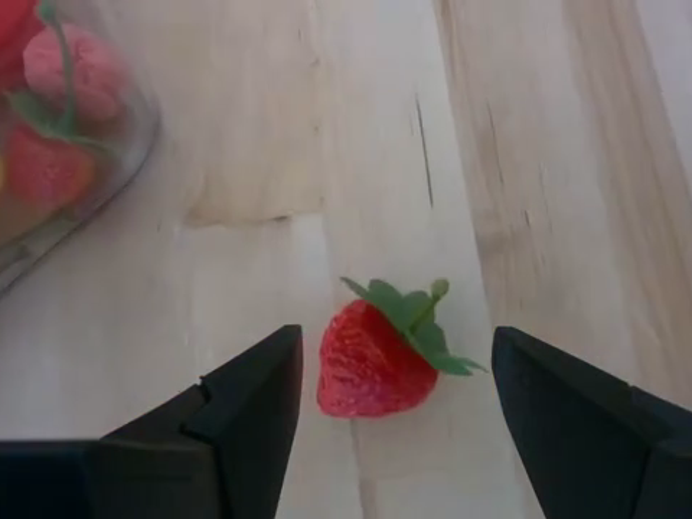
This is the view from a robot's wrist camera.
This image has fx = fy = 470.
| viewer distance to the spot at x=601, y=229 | 14.7 cm |
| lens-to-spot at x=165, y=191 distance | 14.5 cm |
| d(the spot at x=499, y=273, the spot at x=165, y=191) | 10.6 cm |
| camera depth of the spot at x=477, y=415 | 13.6 cm |
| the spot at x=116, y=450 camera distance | 3.8 cm |
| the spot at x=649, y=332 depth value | 14.2 cm |
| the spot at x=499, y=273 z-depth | 14.4 cm |
